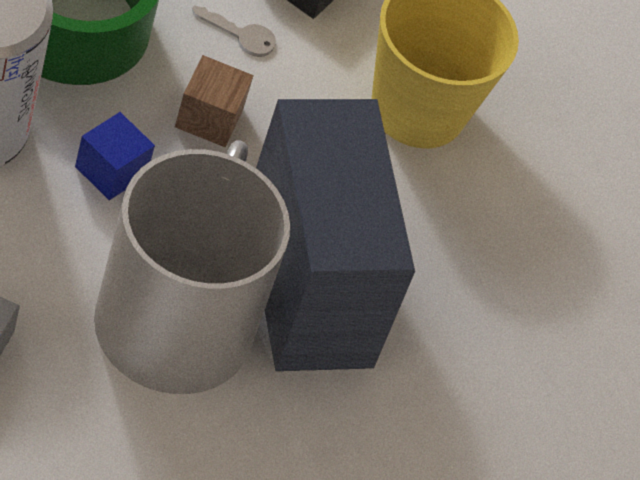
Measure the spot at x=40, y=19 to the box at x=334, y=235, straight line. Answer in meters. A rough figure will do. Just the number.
0.2
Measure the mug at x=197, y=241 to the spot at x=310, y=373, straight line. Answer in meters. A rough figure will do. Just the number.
0.1
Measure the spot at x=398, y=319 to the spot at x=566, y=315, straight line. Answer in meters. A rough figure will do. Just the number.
0.1
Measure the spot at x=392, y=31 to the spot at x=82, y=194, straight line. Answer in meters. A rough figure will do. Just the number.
0.2
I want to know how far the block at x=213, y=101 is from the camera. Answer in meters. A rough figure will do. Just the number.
1.5
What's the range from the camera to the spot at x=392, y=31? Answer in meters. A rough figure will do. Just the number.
1.5
